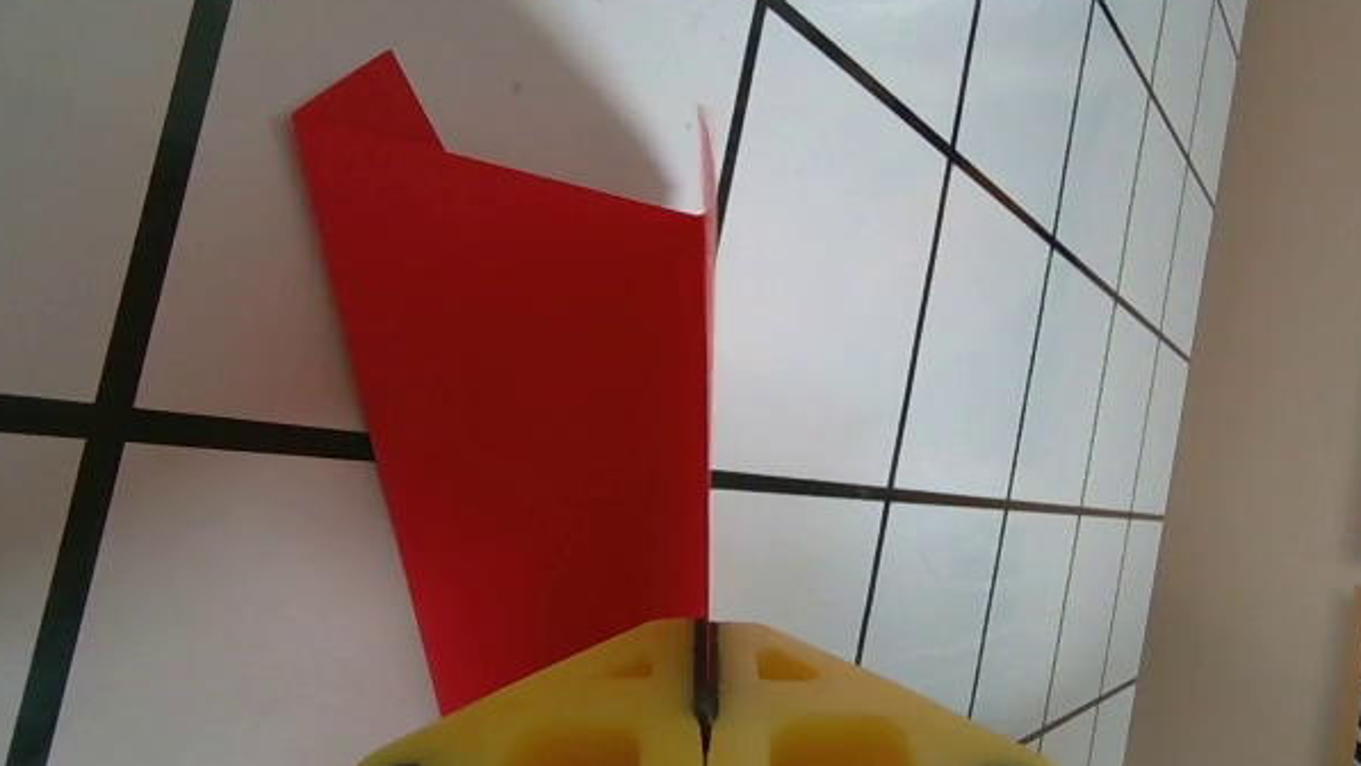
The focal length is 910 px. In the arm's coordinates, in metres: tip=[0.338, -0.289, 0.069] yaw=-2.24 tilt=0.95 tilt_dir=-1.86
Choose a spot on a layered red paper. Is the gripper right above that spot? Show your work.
Layered red paper: at (523, 311)
Spot straight below the gripper: (380, 538)
Offset right in the image ≈ 0.024 m
Offset up in the image ≈ 0.031 m
Image right, in the arm's axes = (cos(yaw), sin(yaw)) = (cos(-2.24), sin(-2.24)) = (-0.620, -0.784)
Image up, in the arm's axes = (-sin(yaw), cos(yaw)) = (0.784, -0.620)
Move = offset right * image right + offset up * image up = 0.024 * (-0.620, -0.784) + 0.031 * (0.784, -0.620) = (0.009, -0.038) m
New position = tip + move = (0.338, -0.289) + (0.009, -0.038) = (0.347, -0.327) m
Distance to move = sqrt(0.009^2 + (-0.038)^2) = 0.039 m
Lined up (within 0.02 m)? 0.039 >= 0.02, so no
